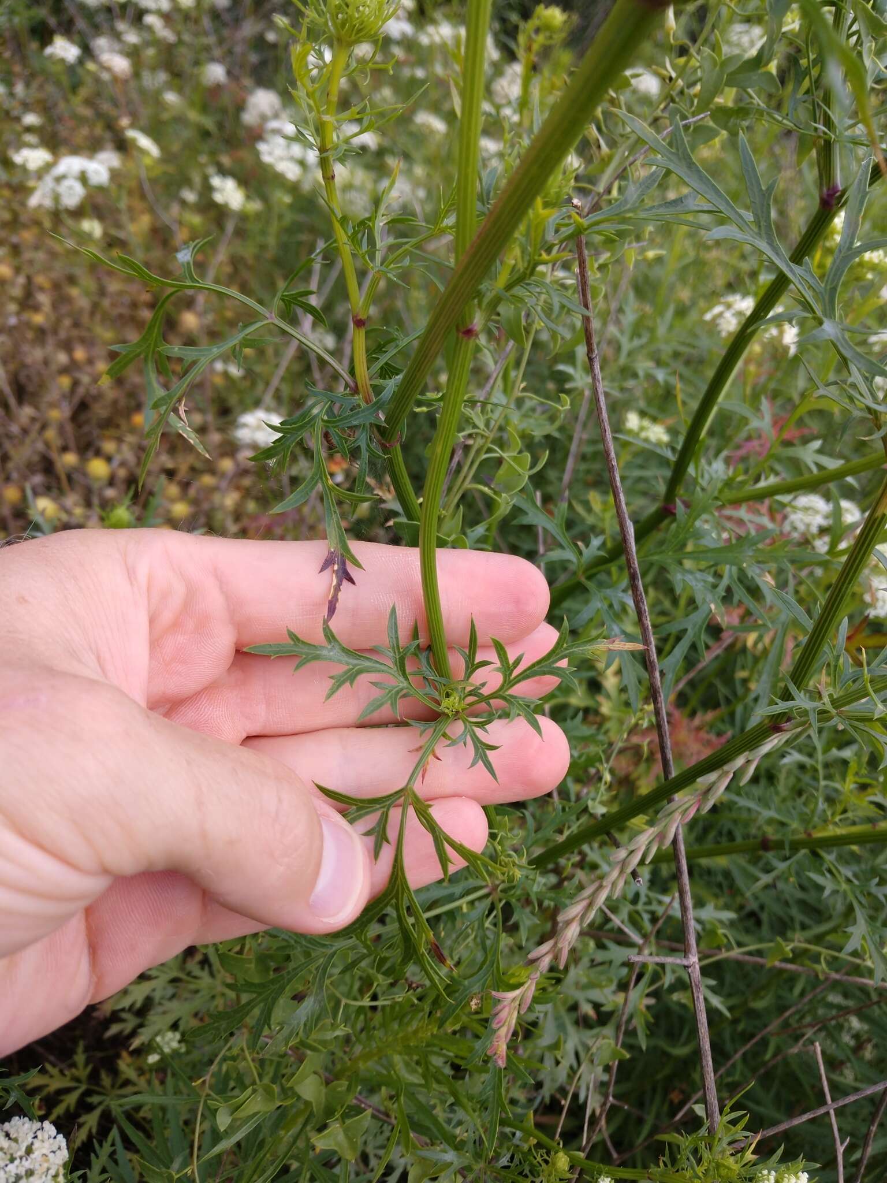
Estimate depth: the white flower cluster located at (71, 181).
Approximately 55.7 cm
How far would I have to move to get from the thin woody stick located at (652, 685) to the white flower cluster located at (71, 181) in a straight line?
Approximately 44.4 cm
Looking at this picture, how long is the white flower cluster located at (71, 181)?
Approximately 5.1 cm
Camera distance of the thin woody stick located at (652, 685)?
Approximately 26.5 cm
